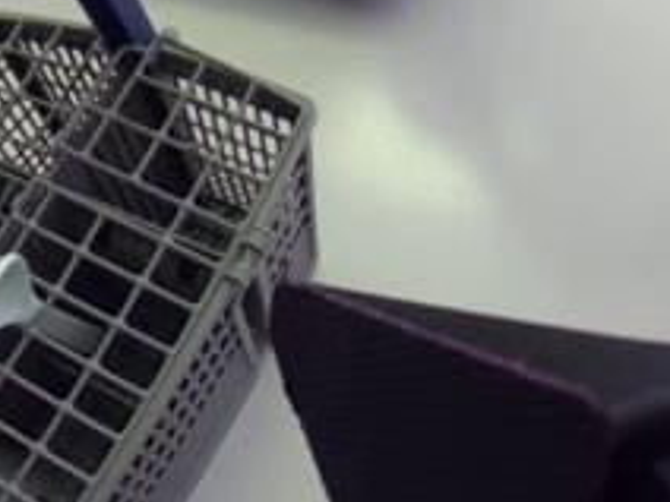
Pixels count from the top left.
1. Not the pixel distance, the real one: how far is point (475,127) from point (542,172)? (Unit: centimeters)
4 cm
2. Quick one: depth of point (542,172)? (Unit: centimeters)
36 cm
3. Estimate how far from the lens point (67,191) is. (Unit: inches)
8 in
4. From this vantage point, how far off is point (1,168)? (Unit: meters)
0.23 m
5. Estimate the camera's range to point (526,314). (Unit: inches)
13 in
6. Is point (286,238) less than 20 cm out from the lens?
nope
